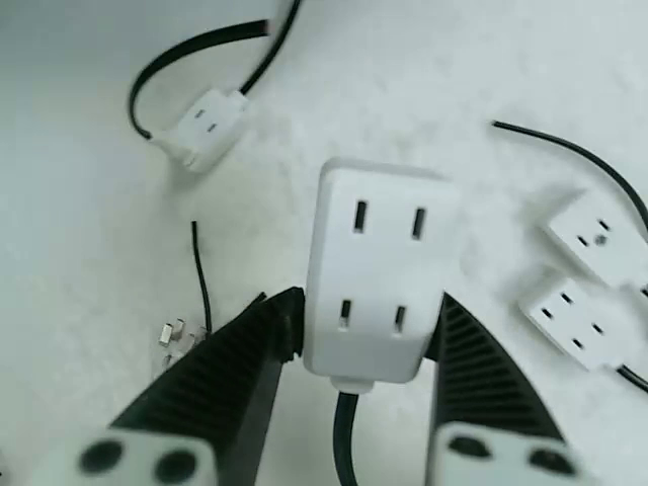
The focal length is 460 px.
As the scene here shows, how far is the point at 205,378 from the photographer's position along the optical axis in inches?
3.75

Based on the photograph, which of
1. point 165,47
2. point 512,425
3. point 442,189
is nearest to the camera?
point 512,425

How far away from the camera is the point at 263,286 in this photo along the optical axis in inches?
11.66

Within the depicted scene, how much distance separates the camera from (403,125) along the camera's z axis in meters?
0.267

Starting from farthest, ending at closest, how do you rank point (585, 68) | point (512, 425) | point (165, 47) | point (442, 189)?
1. point (165, 47)
2. point (585, 68)
3. point (442, 189)
4. point (512, 425)

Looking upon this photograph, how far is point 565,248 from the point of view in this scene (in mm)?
243

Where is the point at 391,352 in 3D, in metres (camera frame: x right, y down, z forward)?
(0.015, 0.029, 0.121)

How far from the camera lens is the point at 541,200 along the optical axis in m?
0.251

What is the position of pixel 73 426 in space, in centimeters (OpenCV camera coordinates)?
(-19.6, 13.8, 34.5)

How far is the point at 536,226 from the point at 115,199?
27.4 centimetres

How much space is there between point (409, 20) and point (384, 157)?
0.256 feet

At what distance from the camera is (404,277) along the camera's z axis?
112 millimetres

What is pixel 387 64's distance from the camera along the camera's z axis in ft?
0.877

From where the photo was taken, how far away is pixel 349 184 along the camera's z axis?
0.105 metres

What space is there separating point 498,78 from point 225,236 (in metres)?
0.190

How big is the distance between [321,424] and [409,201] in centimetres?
22.6

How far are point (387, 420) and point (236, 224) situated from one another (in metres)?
0.156

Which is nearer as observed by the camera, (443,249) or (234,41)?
(443,249)

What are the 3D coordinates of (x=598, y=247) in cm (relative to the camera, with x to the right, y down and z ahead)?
(13.3, 0.2, 23.0)

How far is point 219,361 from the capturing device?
0.101 meters

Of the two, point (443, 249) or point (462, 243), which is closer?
point (443, 249)

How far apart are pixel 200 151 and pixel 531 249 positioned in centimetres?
20.5

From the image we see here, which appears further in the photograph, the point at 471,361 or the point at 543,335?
the point at 543,335
